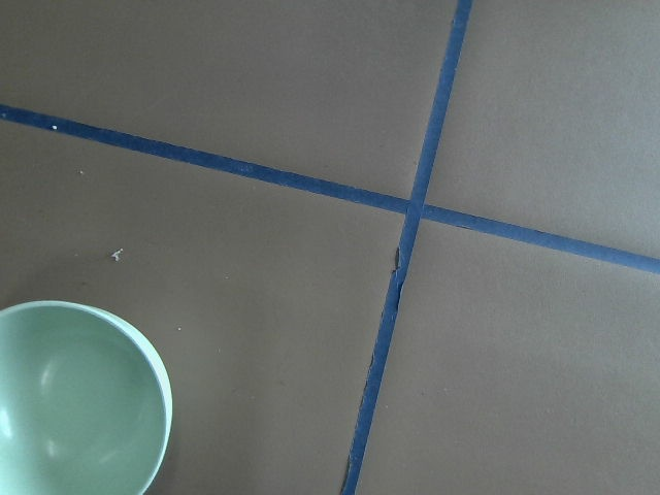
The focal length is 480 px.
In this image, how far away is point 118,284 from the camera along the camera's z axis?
32.6 centimetres

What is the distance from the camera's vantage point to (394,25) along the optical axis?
12.82 inches

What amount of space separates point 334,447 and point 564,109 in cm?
28.3

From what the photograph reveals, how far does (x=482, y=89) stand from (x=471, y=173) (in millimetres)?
58

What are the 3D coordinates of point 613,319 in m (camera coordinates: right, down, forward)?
(0.198, 0.052, 0.335)

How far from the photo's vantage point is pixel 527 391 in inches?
13.16

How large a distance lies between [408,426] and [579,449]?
0.122 m

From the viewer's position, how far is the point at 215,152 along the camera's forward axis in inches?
12.78

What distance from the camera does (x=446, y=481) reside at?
1.097 feet

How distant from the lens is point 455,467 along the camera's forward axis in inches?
13.16

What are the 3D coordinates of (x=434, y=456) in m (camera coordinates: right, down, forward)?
(0.072, 0.147, 0.334)

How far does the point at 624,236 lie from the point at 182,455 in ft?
1.129

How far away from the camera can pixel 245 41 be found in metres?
0.323

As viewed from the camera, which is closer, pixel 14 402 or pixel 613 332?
pixel 14 402

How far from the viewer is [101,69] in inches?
12.64

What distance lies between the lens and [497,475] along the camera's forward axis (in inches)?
13.19

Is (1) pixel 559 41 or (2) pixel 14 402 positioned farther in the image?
(1) pixel 559 41

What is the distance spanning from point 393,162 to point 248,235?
11.2 cm

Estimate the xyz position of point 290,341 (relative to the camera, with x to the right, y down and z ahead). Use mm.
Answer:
(-28, 66, 329)

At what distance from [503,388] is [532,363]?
0.087 ft
